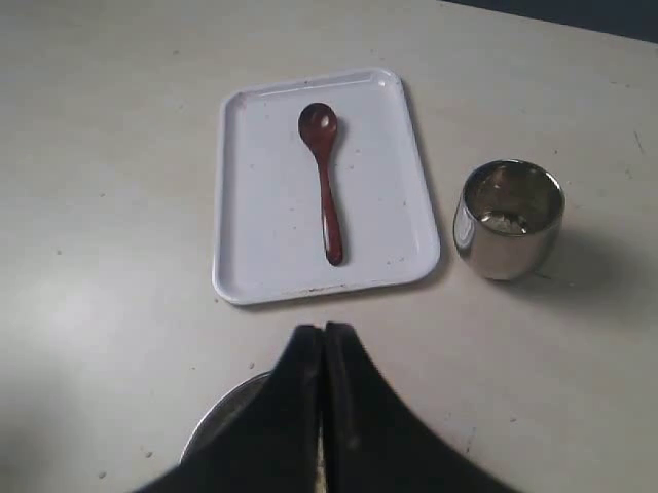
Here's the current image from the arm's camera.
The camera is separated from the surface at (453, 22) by 57.6 cm.
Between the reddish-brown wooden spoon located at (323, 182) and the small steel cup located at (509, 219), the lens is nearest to the small steel cup.
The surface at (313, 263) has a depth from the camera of 44.0 cm.
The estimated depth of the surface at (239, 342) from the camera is 41.3 cm.
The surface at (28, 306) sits 46.9 cm from the camera.
